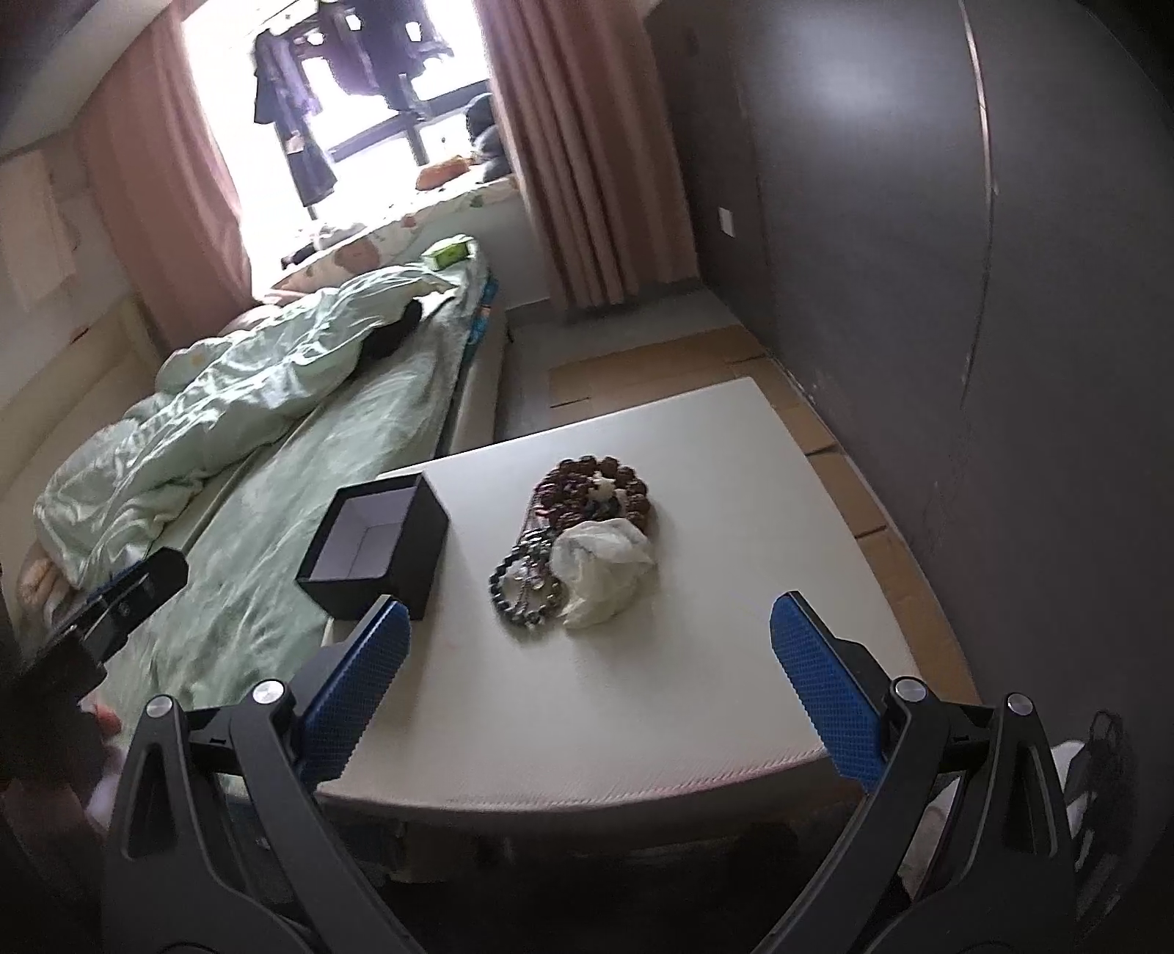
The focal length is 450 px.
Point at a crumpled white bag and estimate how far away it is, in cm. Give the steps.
Location: (606, 562)
Endpoints: (560, 580), (656, 561)
Size in the image = sqrt((656 - 560)^2 + (580 - 561)^2) = 98 px
Actual size ≈ 7.1 cm
Distance from the camera = focal length * actual size / size in the image = 450 * 7.1 / 98 = 32.6 cm
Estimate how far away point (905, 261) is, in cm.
51.1
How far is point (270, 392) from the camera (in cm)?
69.8
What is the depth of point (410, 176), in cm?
207.9
